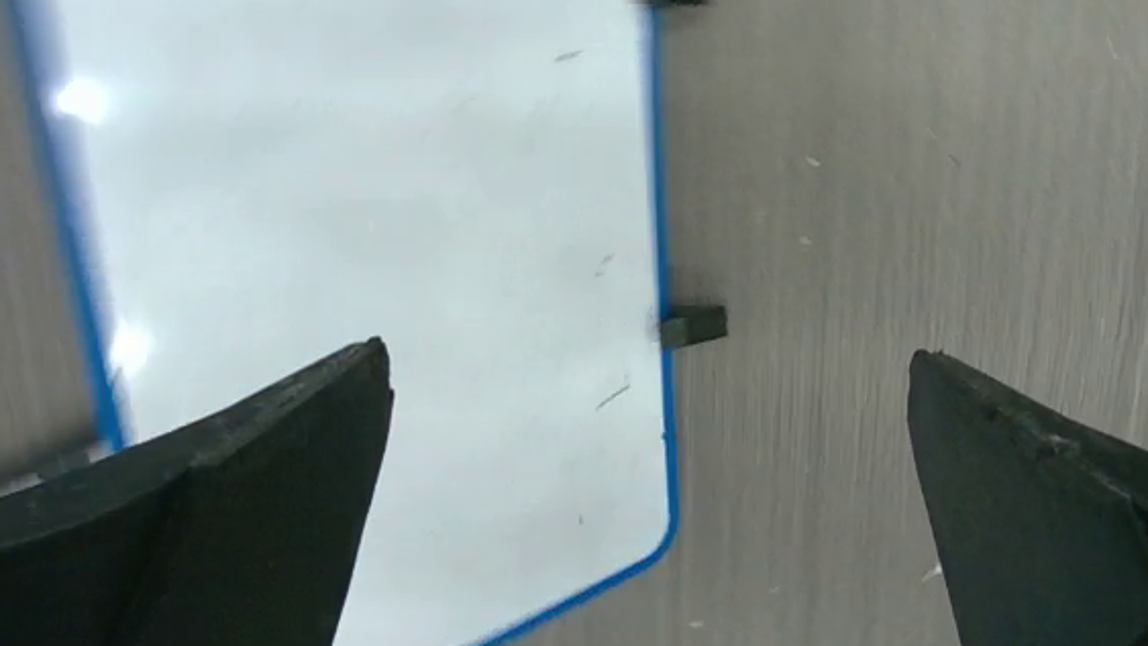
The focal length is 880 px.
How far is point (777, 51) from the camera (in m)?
0.370
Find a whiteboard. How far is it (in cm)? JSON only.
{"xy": [347, 174], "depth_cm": 28.5}
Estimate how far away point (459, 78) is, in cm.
30.5
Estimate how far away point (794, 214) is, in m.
0.386
